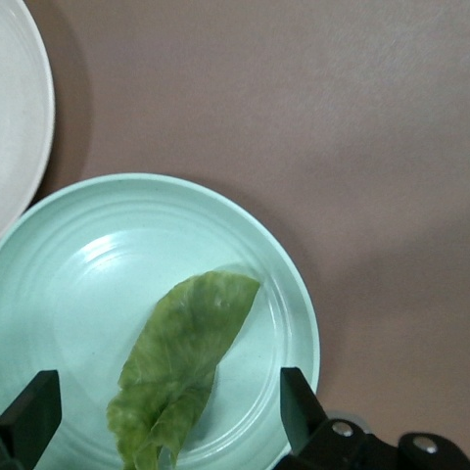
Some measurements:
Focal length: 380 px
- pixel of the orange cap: Not in view.
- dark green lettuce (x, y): [179, 366]
